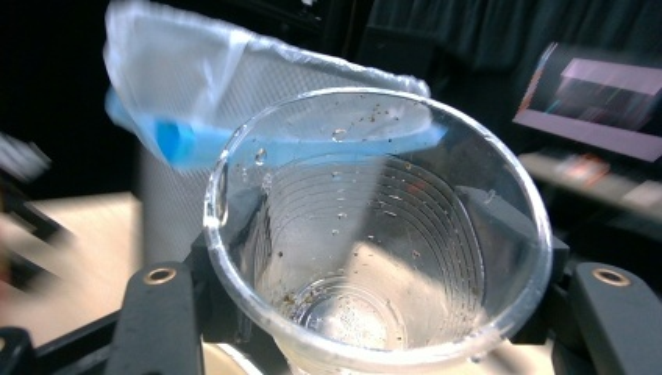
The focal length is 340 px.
> between the spot at <105, 266> and the spot at <128, 27> which is further from camera
The spot at <105, 266>.
> For this image, determine the depth of the spot at <409, 222>. (in centimeters)
15.3 centimeters.
> How far away from the viewer does the spot at <539, 217> sit? (in centimeters)
8.0 centimeters.
